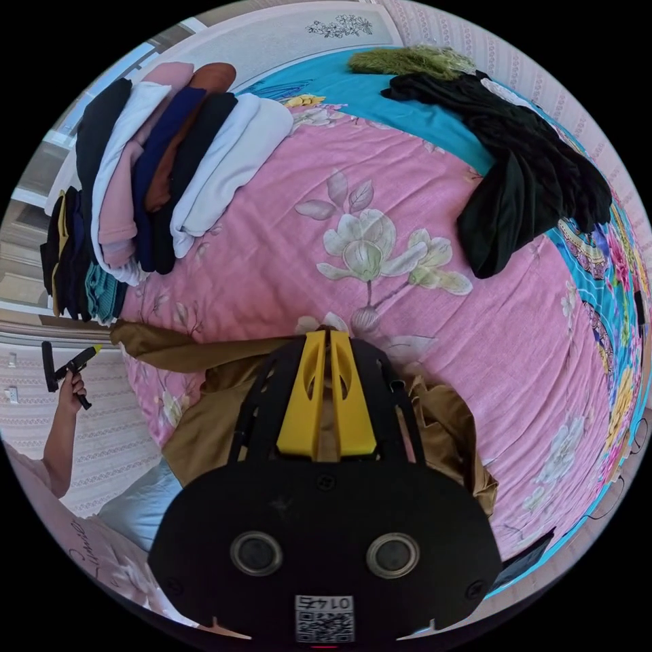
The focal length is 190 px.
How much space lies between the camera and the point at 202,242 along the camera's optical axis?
6.63 inches

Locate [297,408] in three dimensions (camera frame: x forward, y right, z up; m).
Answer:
(0.071, -0.012, -0.030)

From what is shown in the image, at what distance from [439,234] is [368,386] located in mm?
118

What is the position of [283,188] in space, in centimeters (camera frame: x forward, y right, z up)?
(14.6, -4.2, 13.5)

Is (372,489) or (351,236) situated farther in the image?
(351,236)

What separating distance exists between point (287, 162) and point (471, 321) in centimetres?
21.8

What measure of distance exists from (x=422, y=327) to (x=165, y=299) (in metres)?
0.28

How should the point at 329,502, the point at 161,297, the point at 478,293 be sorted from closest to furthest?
1. the point at 329,502
2. the point at 478,293
3. the point at 161,297

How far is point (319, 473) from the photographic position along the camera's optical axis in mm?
46

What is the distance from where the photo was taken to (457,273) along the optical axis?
0.361 feet

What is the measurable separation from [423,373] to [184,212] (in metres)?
0.26

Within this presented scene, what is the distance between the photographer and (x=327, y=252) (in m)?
0.14

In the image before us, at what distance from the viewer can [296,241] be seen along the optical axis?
14.1 cm

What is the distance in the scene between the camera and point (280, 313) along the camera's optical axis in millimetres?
144

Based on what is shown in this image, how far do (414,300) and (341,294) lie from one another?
0.05m

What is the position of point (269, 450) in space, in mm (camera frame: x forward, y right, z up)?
(57, -20, -41)

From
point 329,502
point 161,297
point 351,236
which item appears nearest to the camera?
point 329,502

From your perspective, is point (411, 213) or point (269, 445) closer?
point (269, 445)

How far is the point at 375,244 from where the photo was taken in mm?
126

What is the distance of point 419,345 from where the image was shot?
0.12m

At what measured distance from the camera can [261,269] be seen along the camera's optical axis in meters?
0.15

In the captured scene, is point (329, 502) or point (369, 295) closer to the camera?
point (329, 502)

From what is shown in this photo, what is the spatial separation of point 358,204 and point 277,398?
0.15m
